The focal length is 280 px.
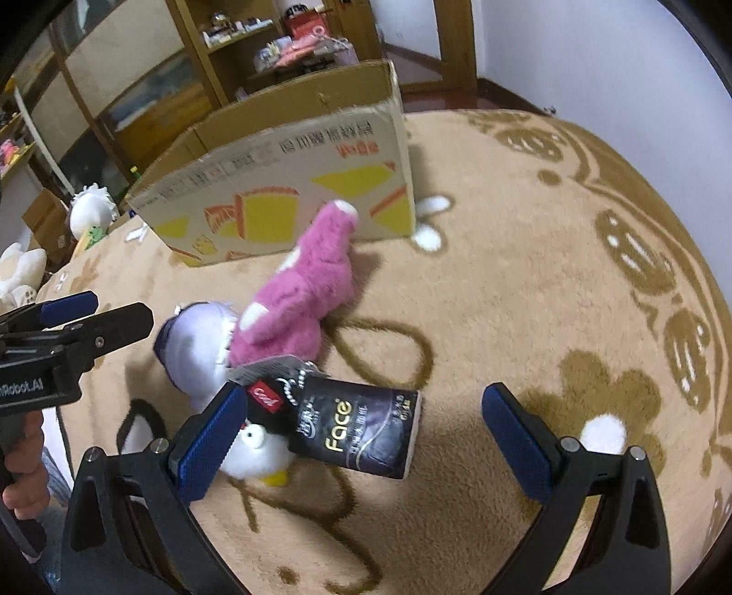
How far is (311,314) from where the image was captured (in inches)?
6.36

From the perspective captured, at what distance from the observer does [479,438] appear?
0.13 m

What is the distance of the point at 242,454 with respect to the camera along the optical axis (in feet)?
0.41

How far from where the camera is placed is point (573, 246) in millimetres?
172

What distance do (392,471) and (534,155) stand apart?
0.33 m

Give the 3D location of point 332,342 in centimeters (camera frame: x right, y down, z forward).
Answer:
(-2.1, 2.5, 18.0)

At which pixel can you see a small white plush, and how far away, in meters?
[251, 451], 0.125 meters

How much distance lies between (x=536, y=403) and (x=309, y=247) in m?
0.16

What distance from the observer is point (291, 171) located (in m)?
0.16

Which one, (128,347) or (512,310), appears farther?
(128,347)

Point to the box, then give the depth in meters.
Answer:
(283,183), 0.172 meters

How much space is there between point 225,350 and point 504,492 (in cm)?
17.7

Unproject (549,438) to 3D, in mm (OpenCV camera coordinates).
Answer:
(55, 40, 64)

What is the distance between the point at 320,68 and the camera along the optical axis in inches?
33.90

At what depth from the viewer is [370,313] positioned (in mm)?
186

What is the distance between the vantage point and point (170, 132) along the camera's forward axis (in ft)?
3.22

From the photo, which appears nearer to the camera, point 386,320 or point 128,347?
point 386,320

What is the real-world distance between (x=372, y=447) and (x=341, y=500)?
1.78 inches

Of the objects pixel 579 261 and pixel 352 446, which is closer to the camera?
pixel 352 446
